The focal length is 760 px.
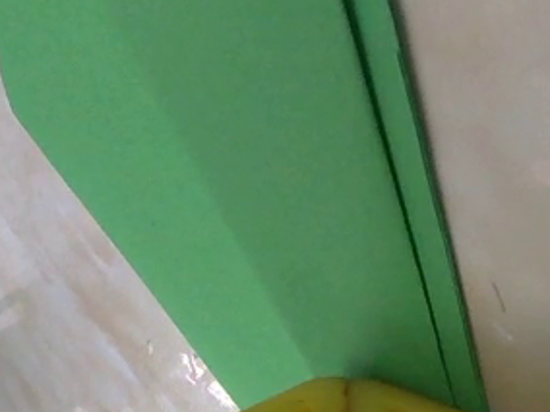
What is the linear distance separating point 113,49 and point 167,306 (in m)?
0.04

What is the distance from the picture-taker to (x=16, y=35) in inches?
5.41

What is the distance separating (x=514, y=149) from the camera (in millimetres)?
64

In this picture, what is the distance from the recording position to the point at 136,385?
0.509 ft

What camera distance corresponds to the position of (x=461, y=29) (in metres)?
0.06

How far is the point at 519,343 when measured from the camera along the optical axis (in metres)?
0.07

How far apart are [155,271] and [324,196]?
0.05 meters

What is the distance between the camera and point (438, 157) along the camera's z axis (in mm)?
71

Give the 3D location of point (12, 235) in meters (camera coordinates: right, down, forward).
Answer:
(-0.061, 0.006, 0.184)

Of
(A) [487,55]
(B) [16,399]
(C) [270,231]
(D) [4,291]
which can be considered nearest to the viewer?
(A) [487,55]

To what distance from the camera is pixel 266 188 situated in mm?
92

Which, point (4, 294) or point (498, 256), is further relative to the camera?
point (4, 294)

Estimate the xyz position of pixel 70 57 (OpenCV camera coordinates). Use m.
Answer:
(-0.033, -0.024, 0.123)

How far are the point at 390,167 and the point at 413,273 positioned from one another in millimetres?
11

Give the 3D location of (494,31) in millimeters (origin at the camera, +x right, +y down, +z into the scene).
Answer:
(18, -14, 61)

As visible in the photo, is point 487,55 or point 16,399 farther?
point 16,399

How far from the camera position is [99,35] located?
0.368 feet

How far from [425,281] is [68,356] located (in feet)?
0.41

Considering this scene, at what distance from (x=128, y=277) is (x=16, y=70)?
4.4 cm

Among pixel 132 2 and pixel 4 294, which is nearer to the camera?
pixel 132 2

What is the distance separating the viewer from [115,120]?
119mm

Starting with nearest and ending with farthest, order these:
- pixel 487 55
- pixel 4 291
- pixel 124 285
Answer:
1. pixel 487 55
2. pixel 124 285
3. pixel 4 291

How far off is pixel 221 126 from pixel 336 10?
0.03 metres
